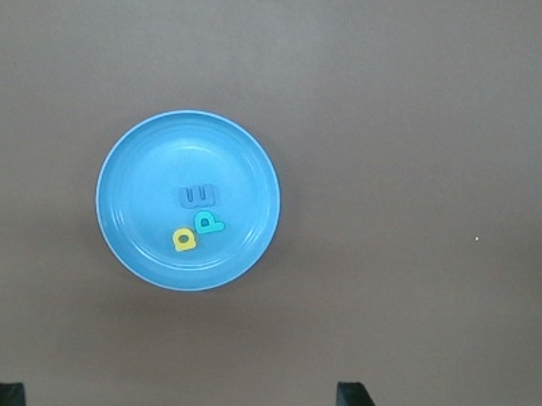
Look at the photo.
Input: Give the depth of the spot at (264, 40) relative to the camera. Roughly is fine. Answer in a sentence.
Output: It's about 570 mm away.
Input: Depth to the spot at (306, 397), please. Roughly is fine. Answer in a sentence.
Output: That's 643 mm.
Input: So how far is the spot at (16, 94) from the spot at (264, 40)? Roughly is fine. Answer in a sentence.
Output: I'd say 276 mm.
